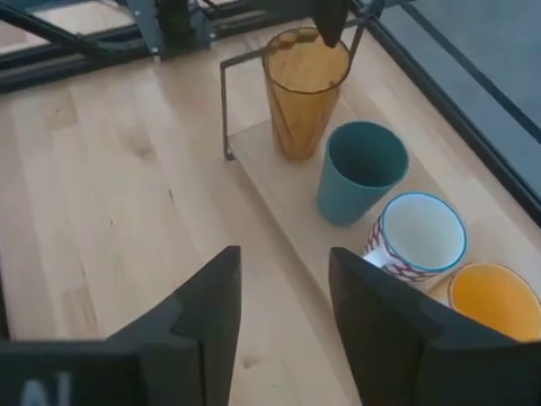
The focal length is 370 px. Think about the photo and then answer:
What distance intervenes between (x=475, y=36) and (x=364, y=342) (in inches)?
103.83

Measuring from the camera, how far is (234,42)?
68.5 cm

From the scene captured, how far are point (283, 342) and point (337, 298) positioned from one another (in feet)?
1.206

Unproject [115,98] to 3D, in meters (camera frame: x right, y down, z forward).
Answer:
(-0.256, -0.172, 0.594)

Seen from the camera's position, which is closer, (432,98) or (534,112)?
(432,98)

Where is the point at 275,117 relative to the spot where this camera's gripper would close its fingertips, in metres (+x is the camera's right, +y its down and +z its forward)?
(-0.001, -0.121, 0.331)

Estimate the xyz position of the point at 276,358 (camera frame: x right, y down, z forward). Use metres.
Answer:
(0.007, 0.182, 0.428)

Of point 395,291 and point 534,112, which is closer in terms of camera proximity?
point 395,291

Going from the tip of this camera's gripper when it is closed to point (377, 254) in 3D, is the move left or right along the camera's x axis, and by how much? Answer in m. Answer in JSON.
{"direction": "right", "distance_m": 0.100}

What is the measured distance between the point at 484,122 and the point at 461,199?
1.567 m

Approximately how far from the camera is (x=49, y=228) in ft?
1.564

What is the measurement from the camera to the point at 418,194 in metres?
0.376

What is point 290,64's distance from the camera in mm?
433

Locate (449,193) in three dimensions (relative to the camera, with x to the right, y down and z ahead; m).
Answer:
(0.273, -0.015, 0.567)

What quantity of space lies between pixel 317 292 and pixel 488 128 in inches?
70.03

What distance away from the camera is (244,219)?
1.676 feet

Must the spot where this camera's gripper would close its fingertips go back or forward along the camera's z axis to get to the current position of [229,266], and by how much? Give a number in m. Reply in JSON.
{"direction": "back", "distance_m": 0.022}

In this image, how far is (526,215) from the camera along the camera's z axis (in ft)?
1.837

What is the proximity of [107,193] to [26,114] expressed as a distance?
207 millimetres

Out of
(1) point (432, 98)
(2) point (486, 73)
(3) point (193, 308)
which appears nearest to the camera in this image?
(3) point (193, 308)

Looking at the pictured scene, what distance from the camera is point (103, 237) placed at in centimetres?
47.8

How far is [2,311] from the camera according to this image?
419 millimetres

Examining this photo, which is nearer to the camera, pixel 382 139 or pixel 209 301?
pixel 209 301

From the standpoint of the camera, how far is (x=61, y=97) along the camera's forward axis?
0.584 m

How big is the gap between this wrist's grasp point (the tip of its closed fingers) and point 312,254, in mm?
343

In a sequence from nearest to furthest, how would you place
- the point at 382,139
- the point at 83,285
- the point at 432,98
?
the point at 382,139 → the point at 83,285 → the point at 432,98

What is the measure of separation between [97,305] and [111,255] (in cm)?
6.4
